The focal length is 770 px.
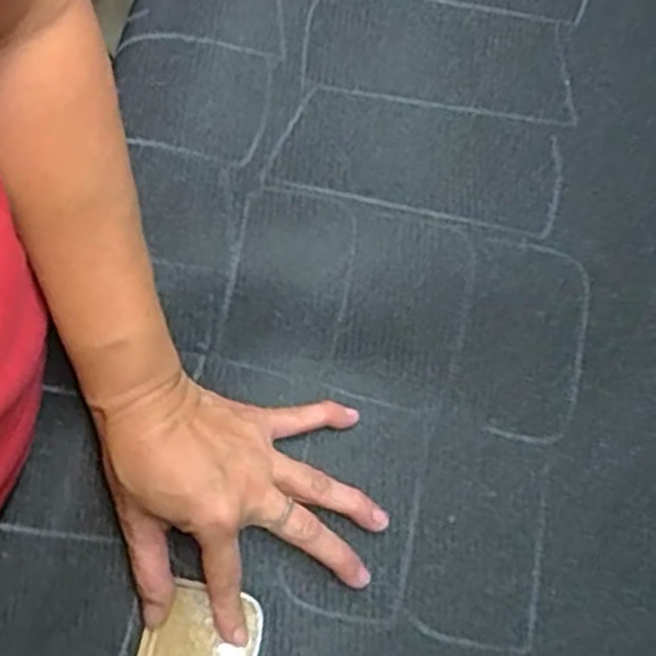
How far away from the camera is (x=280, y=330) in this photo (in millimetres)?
431

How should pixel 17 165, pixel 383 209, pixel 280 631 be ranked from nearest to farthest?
pixel 17 165 → pixel 280 631 → pixel 383 209

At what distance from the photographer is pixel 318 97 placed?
469mm

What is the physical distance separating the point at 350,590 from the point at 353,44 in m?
0.318

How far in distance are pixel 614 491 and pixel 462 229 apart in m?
0.161

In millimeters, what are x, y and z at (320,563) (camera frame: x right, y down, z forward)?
(-5, 120, 410)

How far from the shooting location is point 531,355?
443mm

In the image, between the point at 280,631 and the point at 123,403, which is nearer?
the point at 123,403

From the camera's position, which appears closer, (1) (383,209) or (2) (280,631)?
(2) (280,631)

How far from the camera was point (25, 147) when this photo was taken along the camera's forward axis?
0.314m

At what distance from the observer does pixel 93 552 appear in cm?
39.5

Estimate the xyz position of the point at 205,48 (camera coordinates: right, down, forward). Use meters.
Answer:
(-0.076, -0.173, 0.460)

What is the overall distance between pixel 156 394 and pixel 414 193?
0.190m

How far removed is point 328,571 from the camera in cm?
41.1

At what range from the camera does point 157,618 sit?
39.2 cm

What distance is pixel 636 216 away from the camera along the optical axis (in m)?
0.471

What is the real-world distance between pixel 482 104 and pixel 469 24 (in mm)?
58

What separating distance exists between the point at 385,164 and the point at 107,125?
18.3 cm

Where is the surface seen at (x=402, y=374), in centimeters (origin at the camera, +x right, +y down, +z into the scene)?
(4.0, 2.5, 43.7)

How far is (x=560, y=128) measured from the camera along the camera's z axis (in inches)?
18.78

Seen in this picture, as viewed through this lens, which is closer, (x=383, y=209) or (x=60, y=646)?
(x=60, y=646)

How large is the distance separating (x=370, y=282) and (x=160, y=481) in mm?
159

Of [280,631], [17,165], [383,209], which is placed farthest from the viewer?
[383,209]
